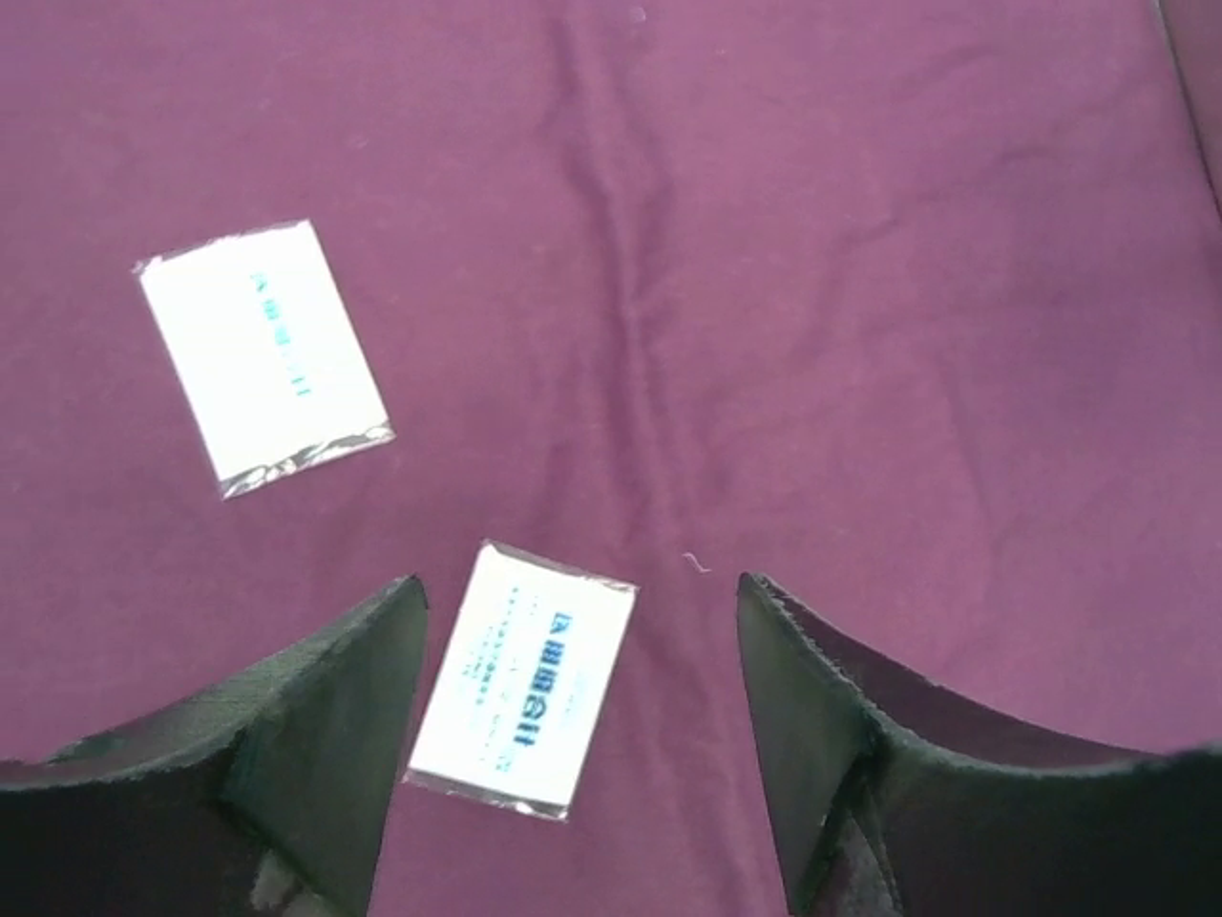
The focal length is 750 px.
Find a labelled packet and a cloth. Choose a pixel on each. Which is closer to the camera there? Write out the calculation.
Labelled packet: at (506, 730), depth: about 21.4 cm
Cloth: at (829, 297), depth: about 27.5 cm
Compare the depths: 21.4 < 27.5
Closer to the camera: labelled packet
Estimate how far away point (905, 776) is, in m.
0.07
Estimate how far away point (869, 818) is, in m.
0.08
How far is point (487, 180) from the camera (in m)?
0.24
